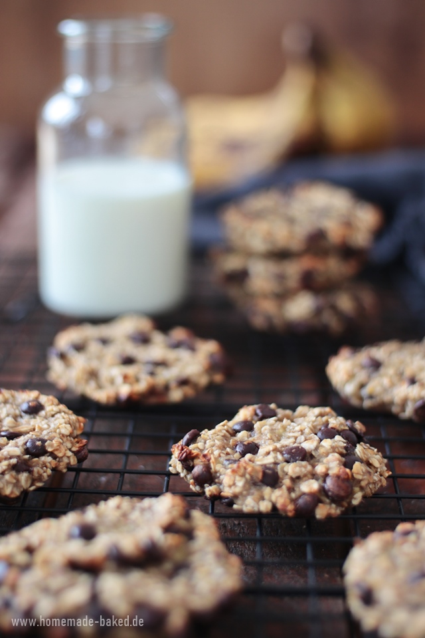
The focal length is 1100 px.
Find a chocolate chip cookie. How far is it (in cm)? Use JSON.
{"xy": [281, 461], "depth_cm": 39.6}
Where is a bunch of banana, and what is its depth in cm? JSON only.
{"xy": [289, 114], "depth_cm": 69.5}
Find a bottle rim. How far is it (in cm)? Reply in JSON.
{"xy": [117, 28], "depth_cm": 51.9}
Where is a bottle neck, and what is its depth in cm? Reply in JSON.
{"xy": [111, 64], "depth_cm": 53.5}
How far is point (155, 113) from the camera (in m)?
0.550
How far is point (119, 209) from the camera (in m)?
0.532
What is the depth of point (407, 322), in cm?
54.1
